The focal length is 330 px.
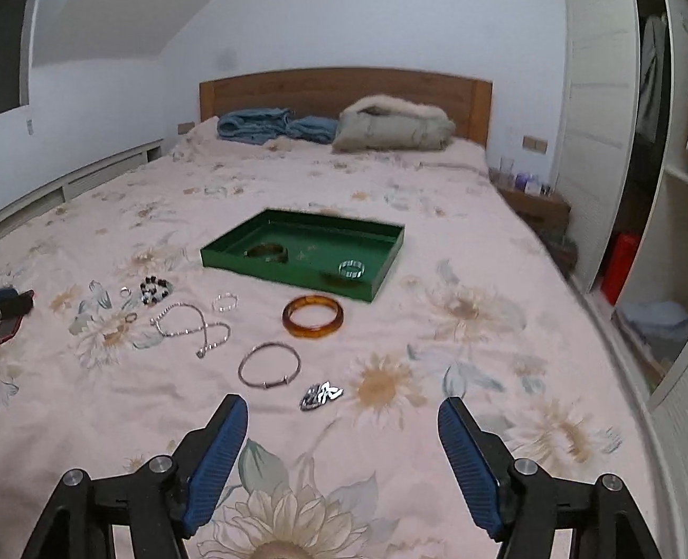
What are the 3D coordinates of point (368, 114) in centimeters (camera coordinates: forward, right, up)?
(144.7, 12.0, 81.0)

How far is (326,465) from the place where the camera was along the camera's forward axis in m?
0.24

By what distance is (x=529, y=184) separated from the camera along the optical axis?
1.49m

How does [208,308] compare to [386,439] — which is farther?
[208,308]

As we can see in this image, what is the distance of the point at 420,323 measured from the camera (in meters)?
0.40

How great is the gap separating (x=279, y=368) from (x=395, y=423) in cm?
13.8

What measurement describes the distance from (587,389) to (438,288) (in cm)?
25.5

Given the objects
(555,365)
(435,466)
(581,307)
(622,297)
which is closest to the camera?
(435,466)

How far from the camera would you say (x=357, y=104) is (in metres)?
1.50

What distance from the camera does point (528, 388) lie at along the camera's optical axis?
0.30 metres

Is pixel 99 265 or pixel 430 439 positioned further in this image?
pixel 99 265

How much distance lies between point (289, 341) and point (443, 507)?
246 mm

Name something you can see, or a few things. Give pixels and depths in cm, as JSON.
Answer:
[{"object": "green tray", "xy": [371, 291], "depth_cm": 43.1}, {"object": "bed", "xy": [440, 206], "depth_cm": 83.2}]

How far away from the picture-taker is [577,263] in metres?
1.35

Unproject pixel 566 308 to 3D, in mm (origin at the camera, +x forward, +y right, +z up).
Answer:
(433, 356, -38)

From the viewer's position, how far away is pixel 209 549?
16.5 centimetres

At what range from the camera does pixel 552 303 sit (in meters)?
0.44

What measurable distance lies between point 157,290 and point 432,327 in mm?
414
